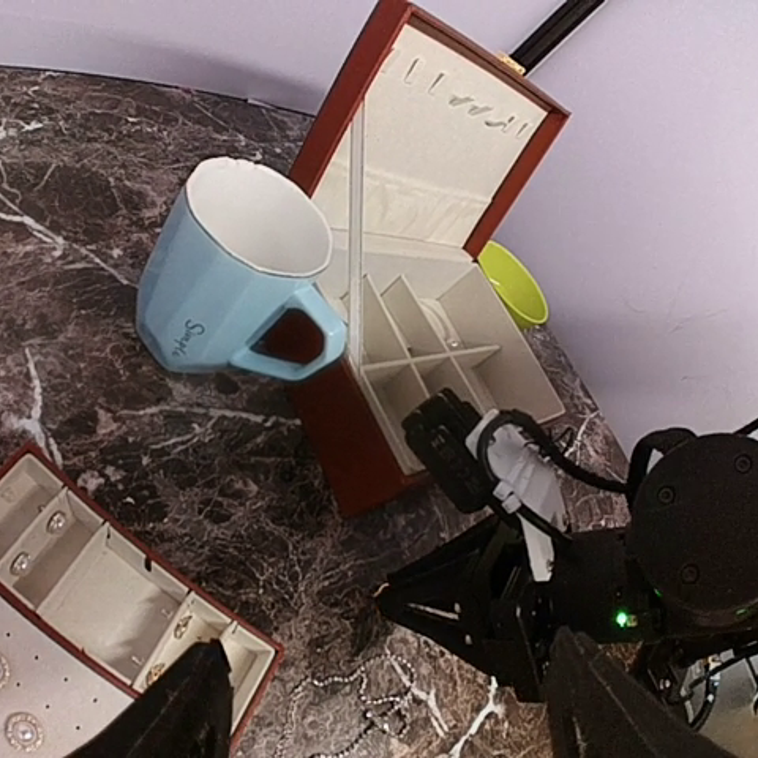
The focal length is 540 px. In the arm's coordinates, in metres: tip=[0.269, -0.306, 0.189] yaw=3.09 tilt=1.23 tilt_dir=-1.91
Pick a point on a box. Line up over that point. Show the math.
Box: pixel (428, 138)
Going straight down, the gripper lands at: (145, 707)
Error right in the picture ≈ 0.066 m
Error up in the picture ≈ 0.357 m
Picture right, in the arm's axes = (cos(yaw), sin(yaw)) = (cos(3.09), sin(3.09)) = (-0.999, 0.052)
Picture up, in the arm's axes = (-sin(yaw), cos(yaw)) = (-0.052, -0.999)
Move = error right * picture right + error up * picture up = 0.066 * (-0.999, 0.052) + 0.357 * (-0.052, -0.999) = (-0.084, -0.353) m
Goal = tip + move = (0.269, -0.306) + (-0.084, -0.353) = (0.185, -0.659) m
Distance to move = sqrt((-0.084)^2 + (-0.353)^2) = 0.363 m
Lined up already (within 0.02 m)? 0.363 >= 0.02, so no
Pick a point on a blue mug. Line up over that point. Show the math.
Blue mug: pixel (239, 285)
Going straight down, the gripper lands at: (145, 707)
Error right in the picture ≈ -0.023 m (measured parallel to the ground, though from here the point appears right of the landing spot)
Error up in the picture ≈ 0.169 m
Picture right, in the arm's axes = (cos(yaw), sin(yaw)) = (cos(3.09), sin(3.09)) = (-0.999, 0.052)
Picture up, in the arm's axes = (-sin(yaw), cos(yaw)) = (-0.052, -0.999)
Move = error right * picture right + error up * picture up = -0.023 * (-0.999, 0.052) + 0.169 * (-0.052, -0.999) = (0.014, -0.170) m
Goal = tip + move = (0.269, -0.306) + (0.014, -0.170) = (0.283, -0.476) m
Distance to move = sqrt(0.014^2 + (-0.170)^2) = 0.171 m
Lined up already (within 0.02 m)? 0.171 >= 0.02, so no
